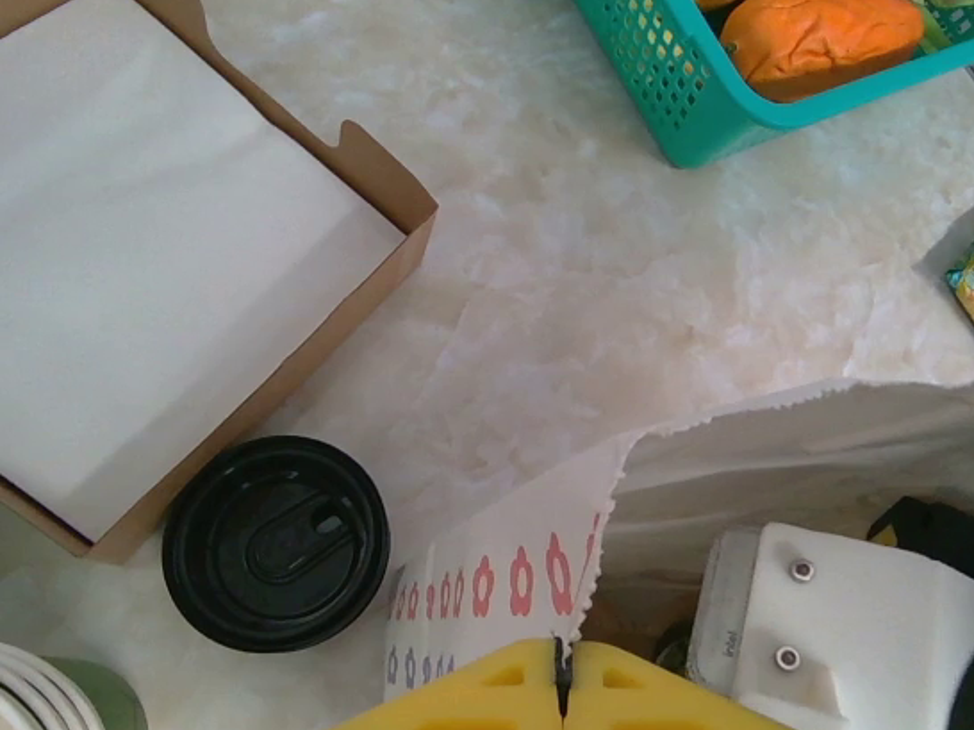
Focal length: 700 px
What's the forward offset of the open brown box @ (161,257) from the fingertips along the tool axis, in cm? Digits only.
25.0
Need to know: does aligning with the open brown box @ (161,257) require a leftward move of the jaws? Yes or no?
Yes
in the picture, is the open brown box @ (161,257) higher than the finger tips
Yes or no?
Yes
